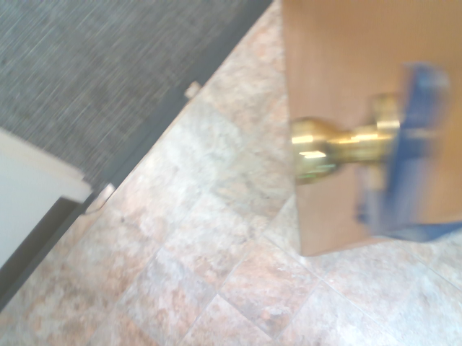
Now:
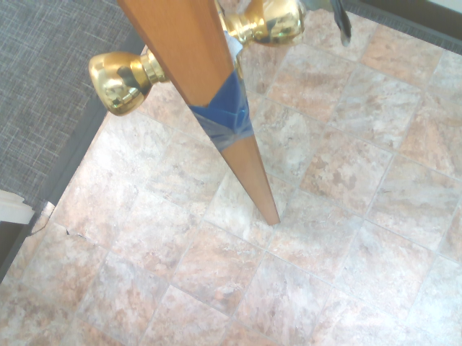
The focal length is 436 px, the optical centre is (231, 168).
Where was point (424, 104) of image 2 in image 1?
out of view
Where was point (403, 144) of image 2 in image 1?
out of view
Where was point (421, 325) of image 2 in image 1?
out of view
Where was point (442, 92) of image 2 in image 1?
out of view
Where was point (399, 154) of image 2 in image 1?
out of view
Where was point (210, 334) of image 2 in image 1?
out of view
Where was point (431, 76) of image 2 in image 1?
out of view
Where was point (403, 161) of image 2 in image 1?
out of view
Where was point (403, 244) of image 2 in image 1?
out of view
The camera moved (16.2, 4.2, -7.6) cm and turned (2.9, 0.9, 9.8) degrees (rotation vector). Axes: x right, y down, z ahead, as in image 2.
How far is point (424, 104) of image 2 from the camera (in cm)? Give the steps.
Match in image 1: out of view, so can't triangulate
Estimated depth ≈ 109.8 cm
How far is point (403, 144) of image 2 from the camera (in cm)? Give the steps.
Match in image 1: out of view, so can't triangulate
Estimated depth ≈ 108.1 cm
